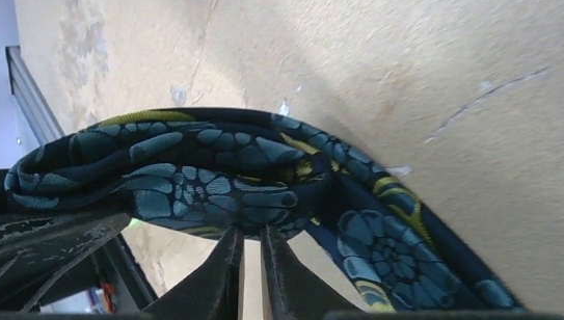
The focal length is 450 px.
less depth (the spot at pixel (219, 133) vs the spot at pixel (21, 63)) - The spot at pixel (219, 133).
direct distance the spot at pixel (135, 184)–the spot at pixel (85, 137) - 1.9 cm.
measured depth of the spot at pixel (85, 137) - 12.5 cm.
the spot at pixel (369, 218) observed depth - 14.0 cm.
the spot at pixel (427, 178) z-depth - 13.3 cm.
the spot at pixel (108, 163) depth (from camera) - 12.6 cm.
